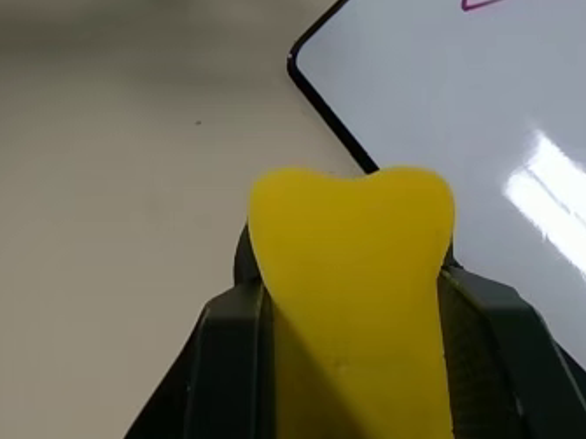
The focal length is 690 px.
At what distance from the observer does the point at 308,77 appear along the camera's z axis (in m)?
0.278

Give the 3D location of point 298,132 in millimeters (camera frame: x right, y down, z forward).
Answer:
(2, -33, 266)

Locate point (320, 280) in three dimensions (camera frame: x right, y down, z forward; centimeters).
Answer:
(0.4, 0.9, 9.6)

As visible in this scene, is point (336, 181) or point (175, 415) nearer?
point (175, 415)

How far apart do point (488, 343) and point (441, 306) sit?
1.9 cm

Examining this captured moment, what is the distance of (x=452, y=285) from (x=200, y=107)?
20.3 cm

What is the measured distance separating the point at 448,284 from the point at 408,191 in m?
0.017

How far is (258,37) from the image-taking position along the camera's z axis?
303mm

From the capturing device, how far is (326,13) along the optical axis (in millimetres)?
286

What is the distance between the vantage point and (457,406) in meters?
0.086

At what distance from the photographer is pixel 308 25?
1.009ft

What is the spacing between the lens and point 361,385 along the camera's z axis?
8.9 cm

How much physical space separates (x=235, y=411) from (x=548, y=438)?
2.9 cm

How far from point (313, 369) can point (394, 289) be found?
1.6cm

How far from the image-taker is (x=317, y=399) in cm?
8.8

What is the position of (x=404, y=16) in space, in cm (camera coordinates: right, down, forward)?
(4.2, -7.6, 26.0)

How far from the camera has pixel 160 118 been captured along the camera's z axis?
27.5 cm

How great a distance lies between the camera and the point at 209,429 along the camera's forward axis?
0.064 m
